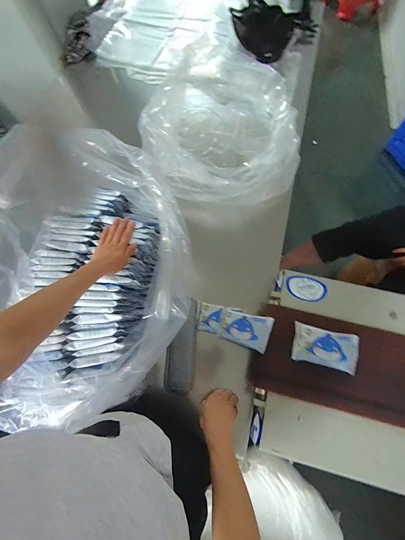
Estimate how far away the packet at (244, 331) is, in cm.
59.2
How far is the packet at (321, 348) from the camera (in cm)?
54.6
